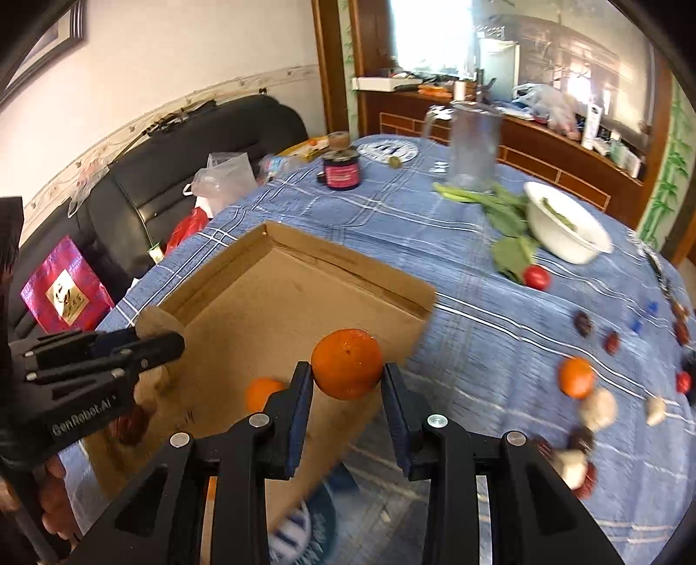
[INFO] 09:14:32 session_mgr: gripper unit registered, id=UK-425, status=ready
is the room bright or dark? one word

Bright

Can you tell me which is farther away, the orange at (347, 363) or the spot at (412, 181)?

The spot at (412, 181).

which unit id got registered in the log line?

UK-425

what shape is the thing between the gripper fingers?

It's round, like a ball.

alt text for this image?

A gripper holds an orange fruit above a cardboard box on a table with a blue cloth.

